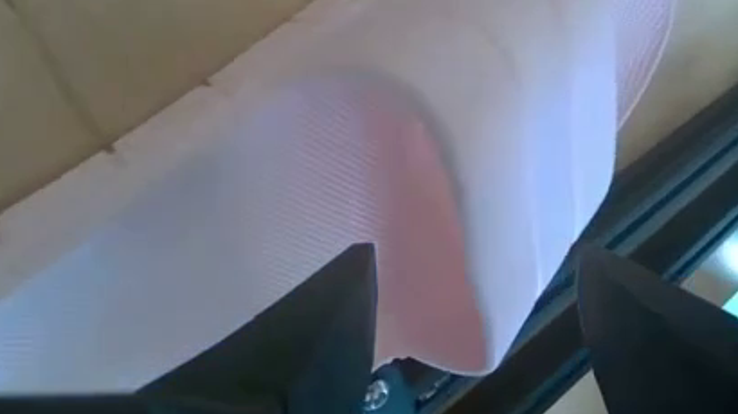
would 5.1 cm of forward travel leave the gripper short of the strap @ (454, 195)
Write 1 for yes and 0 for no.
0

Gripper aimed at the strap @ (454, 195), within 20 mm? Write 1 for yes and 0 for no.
1

